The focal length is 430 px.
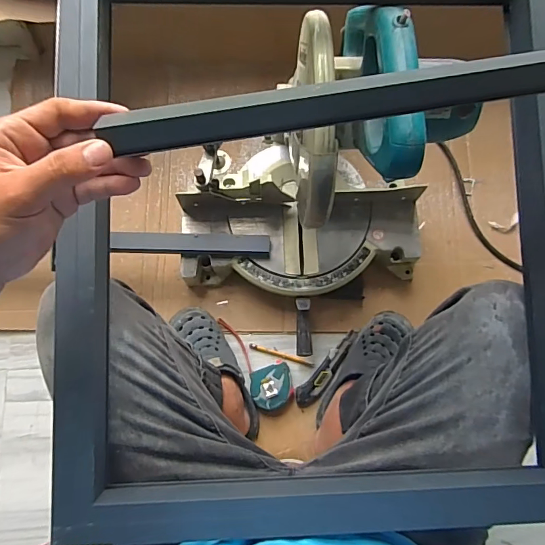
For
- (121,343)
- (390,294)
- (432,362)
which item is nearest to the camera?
(121,343)

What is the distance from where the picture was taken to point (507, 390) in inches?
17.03

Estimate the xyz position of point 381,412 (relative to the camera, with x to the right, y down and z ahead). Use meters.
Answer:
(0.127, 0.162, 0.501)

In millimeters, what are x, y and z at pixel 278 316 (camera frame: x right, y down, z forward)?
(13, 89, 876)

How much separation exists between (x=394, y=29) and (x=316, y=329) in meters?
0.557

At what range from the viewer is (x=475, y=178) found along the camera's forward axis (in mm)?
940

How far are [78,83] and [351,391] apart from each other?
0.573 metres

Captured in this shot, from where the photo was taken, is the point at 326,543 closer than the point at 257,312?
Yes

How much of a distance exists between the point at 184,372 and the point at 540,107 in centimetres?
45.3

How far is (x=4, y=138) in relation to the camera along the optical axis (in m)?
0.258

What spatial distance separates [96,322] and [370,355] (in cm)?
53.6

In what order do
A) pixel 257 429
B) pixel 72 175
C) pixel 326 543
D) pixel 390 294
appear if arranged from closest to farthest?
1. pixel 72 175
2. pixel 326 543
3. pixel 257 429
4. pixel 390 294

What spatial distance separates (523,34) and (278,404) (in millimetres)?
655

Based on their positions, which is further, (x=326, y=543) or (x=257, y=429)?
(x=257, y=429)

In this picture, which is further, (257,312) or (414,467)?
(257,312)

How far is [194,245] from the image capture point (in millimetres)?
806

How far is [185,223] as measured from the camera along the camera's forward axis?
0.834 meters

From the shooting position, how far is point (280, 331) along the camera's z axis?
2.853 ft

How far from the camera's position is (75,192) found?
0.302 m

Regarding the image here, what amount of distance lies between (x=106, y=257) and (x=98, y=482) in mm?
202

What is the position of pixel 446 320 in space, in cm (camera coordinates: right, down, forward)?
(19.6, 5.4, 48.7)

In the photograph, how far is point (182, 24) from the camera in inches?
36.38

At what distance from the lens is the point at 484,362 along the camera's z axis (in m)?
0.442
